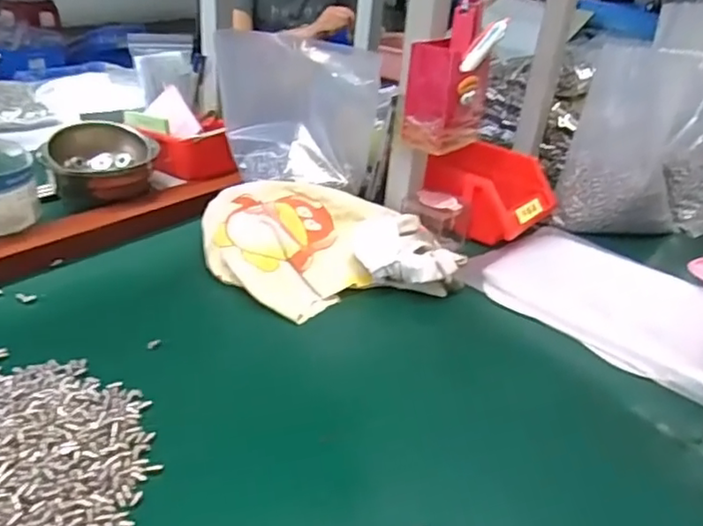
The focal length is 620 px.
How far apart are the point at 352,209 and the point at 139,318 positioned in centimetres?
24.9

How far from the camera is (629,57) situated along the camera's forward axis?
719mm

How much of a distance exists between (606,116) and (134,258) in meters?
0.564

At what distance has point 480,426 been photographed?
0.565 meters

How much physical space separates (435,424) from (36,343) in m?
0.347

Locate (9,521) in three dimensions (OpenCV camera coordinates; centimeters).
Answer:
(-19.4, 14.6, 35.3)

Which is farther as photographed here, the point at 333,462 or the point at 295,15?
the point at 295,15

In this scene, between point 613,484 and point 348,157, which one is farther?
point 348,157

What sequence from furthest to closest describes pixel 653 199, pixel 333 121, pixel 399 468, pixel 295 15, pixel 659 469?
pixel 295 15 > pixel 653 199 > pixel 333 121 > pixel 399 468 > pixel 659 469

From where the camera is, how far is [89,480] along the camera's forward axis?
38.2 cm

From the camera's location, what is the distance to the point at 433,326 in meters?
0.594

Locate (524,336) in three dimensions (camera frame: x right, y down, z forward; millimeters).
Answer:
(160, 68, 577)

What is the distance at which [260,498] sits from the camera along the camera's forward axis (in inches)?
20.56

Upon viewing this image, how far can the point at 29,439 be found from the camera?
39.1 centimetres

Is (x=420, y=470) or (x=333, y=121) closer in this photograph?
(x=420, y=470)

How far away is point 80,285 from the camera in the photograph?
1.899 feet

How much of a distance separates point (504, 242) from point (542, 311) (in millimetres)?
117

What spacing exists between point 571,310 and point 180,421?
0.367m

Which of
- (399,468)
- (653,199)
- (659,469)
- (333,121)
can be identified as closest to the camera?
(659,469)

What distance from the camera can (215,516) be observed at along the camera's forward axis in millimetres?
504

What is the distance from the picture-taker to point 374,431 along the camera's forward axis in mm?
562

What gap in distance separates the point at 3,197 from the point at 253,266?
248 mm

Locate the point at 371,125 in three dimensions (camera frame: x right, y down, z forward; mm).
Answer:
(21, -147, 667)
